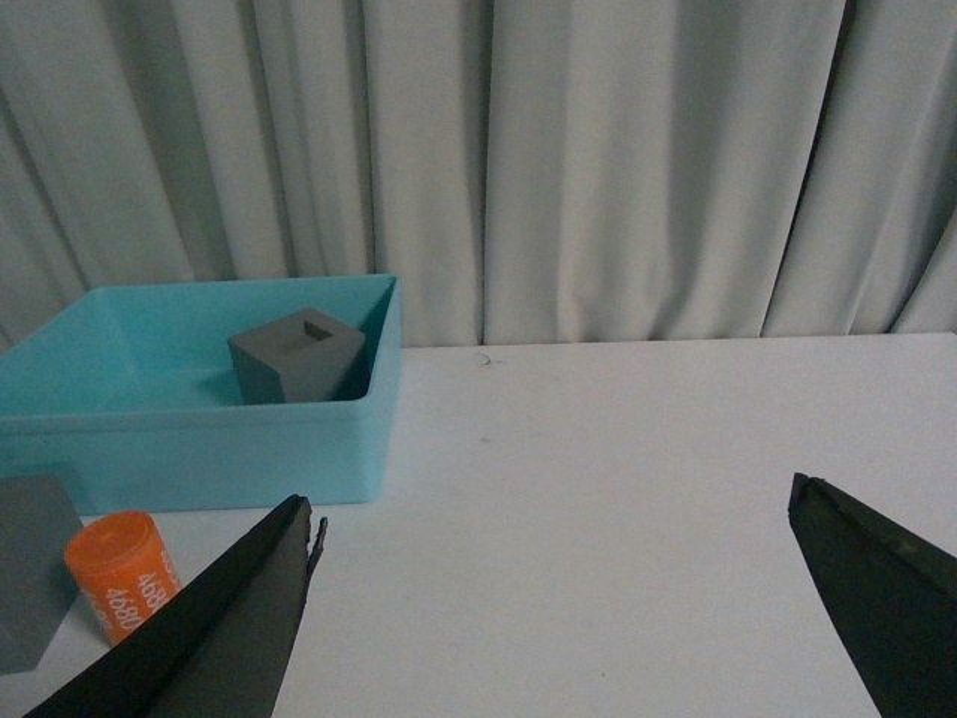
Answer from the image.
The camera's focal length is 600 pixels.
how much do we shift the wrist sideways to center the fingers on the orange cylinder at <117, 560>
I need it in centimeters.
21cm left.
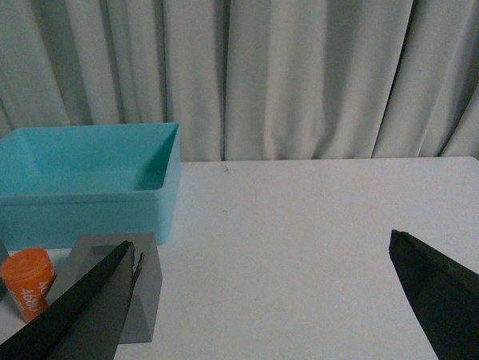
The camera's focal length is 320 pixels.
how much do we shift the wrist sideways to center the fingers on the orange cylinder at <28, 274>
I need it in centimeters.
21cm left.
